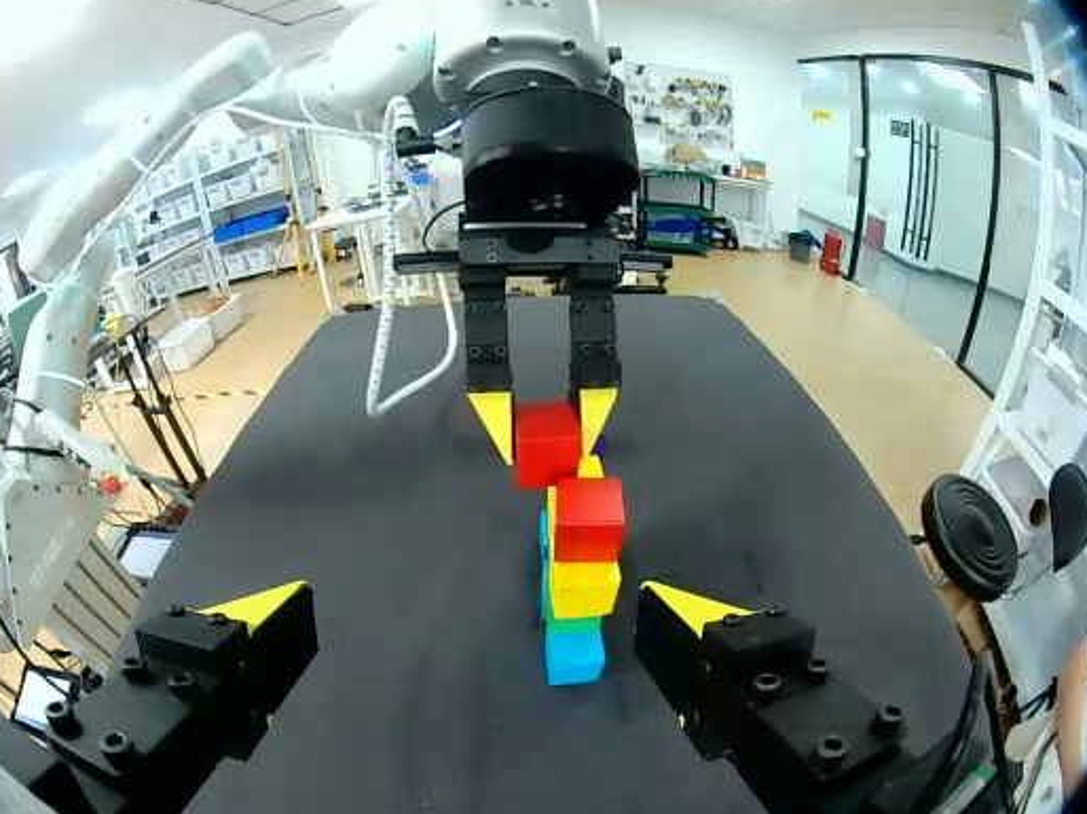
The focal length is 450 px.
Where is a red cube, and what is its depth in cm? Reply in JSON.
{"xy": [588, 506], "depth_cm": 19.3}
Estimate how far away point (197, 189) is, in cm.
355.9
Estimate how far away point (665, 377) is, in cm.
49.2
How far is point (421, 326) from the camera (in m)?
0.646
